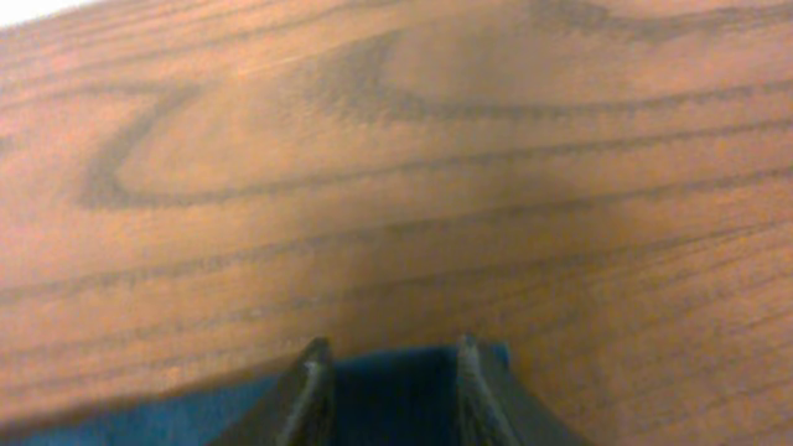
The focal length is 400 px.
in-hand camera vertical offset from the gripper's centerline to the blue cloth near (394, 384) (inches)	down: 0.4
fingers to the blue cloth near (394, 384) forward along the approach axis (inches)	0.2
